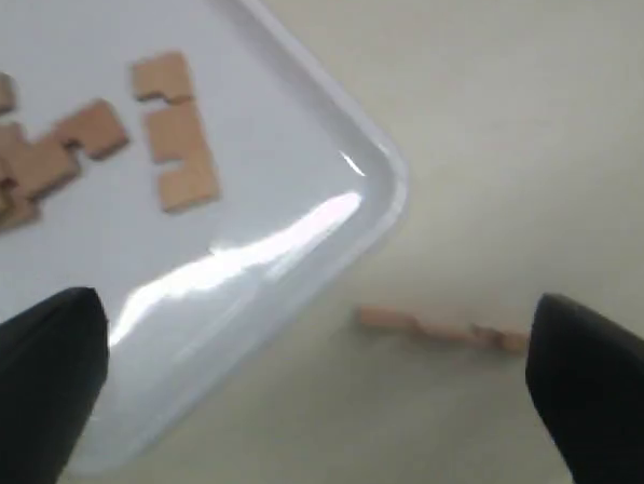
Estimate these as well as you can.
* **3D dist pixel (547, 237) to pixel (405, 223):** 6.1 cm
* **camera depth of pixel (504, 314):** 22.8 cm
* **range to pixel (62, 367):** 10.3 cm
